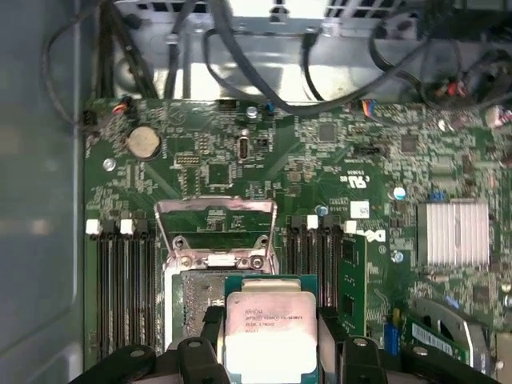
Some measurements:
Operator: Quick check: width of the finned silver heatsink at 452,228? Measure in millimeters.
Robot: 49 mm
